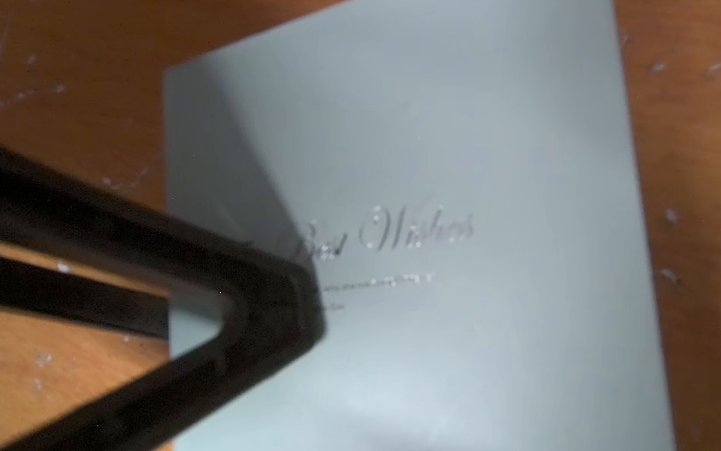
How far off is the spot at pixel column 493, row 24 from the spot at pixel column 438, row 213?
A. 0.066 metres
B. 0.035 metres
B.
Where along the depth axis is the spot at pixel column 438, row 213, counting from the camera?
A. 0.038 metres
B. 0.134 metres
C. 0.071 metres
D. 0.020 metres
C.
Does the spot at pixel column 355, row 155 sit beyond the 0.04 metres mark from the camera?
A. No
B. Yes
B.
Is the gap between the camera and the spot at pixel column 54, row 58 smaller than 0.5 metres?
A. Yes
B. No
A.
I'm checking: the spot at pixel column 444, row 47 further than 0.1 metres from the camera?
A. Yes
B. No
B.
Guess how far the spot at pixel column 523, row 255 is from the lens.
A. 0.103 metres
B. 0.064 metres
B.
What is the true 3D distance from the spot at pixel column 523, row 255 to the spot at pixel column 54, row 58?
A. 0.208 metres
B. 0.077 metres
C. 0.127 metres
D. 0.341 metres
A.
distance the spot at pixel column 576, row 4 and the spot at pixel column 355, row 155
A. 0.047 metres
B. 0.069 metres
A.
